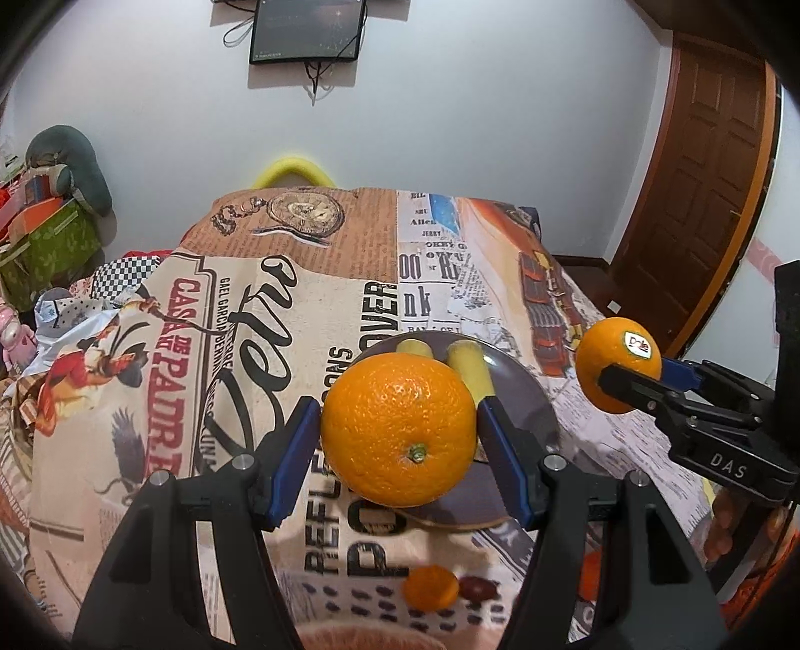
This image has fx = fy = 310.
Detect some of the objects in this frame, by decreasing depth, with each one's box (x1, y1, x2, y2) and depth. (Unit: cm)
- yellow curved tube: [252, 157, 336, 189], 103.2 cm
- gray plate: [354, 330, 558, 530], 19.2 cm

